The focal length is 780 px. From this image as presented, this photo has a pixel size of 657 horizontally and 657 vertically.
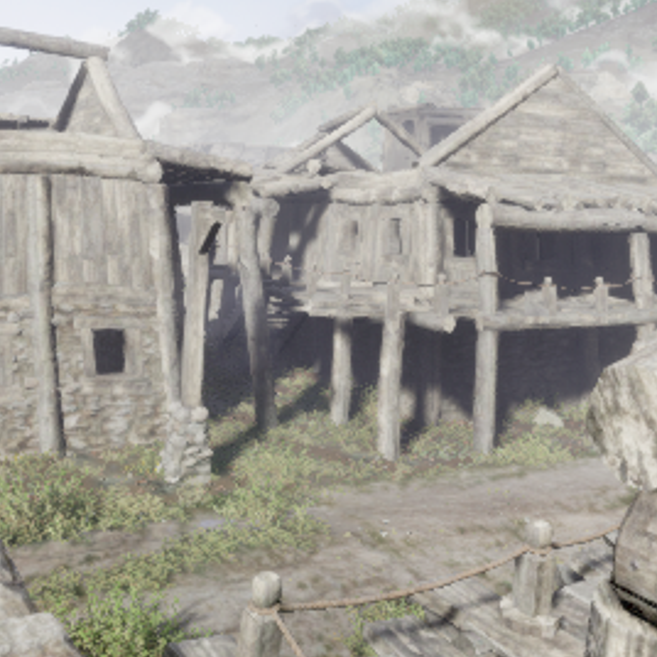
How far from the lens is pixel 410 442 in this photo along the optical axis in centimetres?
1733

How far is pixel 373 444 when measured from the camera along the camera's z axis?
56.6 ft

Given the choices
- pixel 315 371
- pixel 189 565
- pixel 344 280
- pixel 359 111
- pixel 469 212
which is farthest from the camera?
pixel 359 111

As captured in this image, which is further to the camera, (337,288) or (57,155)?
(337,288)

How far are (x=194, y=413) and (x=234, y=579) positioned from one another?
3786 millimetres

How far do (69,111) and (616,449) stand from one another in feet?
64.4

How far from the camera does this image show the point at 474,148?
2007 centimetres

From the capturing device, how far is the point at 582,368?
21.5 m

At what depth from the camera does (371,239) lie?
21.3 meters

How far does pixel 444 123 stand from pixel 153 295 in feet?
100

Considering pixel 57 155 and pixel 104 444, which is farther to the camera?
pixel 104 444

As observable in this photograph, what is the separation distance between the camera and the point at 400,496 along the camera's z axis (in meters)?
14.1

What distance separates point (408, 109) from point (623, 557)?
4213 cm

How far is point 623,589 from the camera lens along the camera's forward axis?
3.20 metres

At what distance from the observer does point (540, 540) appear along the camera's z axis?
6.49m

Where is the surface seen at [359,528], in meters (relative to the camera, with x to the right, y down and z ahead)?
(0.38, 2.80, 12.69)

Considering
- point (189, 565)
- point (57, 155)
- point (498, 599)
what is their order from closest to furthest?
point (498, 599), point (189, 565), point (57, 155)

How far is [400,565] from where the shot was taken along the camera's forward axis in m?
11.7

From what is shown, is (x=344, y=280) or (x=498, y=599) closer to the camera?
(x=498, y=599)

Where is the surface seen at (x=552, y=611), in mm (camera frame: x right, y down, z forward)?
(1628, 2004, 6669)

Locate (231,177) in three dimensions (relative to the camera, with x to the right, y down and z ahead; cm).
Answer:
(-207, -322, 1629)

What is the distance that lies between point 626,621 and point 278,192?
64.7 feet

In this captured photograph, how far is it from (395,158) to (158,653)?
37.7 metres
